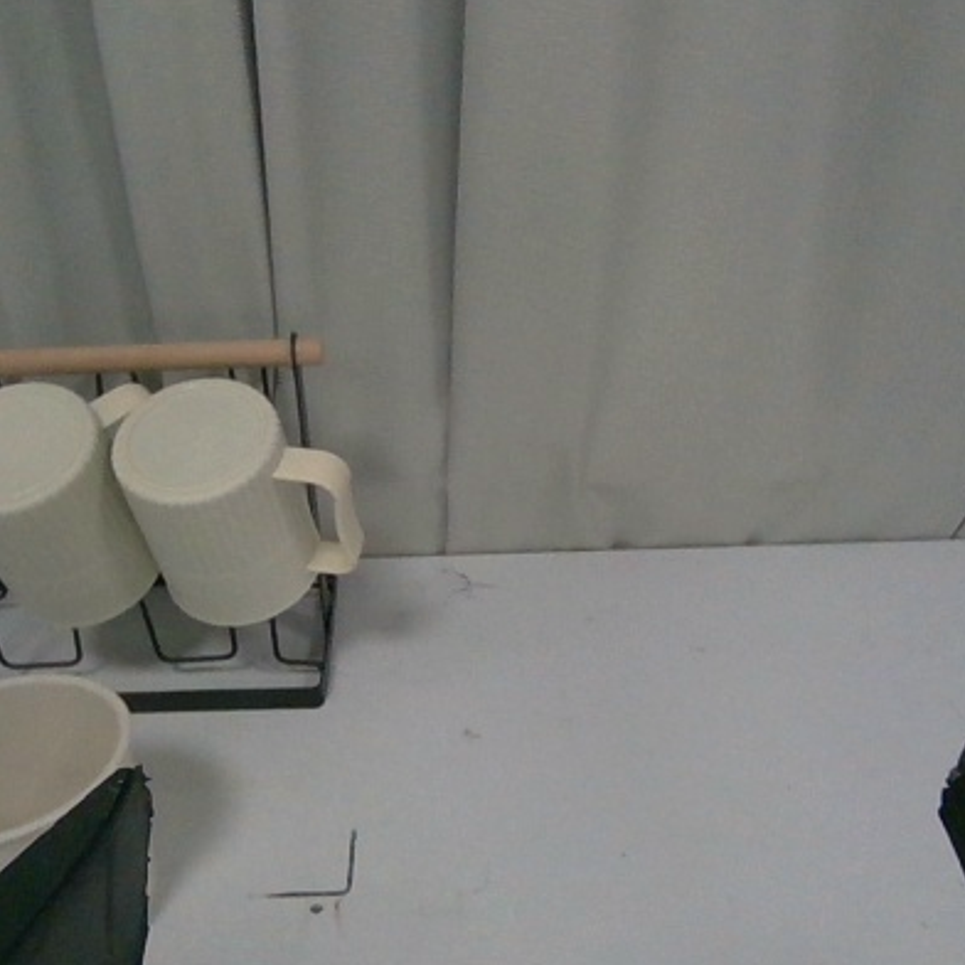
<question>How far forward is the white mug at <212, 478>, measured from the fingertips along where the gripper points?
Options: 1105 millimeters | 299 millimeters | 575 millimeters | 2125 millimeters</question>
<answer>299 millimeters</answer>
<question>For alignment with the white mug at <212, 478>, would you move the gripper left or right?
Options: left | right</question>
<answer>left</answer>
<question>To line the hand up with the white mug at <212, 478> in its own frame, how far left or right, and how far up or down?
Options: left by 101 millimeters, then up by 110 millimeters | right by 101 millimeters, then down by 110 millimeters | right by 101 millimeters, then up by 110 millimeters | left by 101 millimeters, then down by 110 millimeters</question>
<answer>left by 101 millimeters, then down by 110 millimeters</answer>
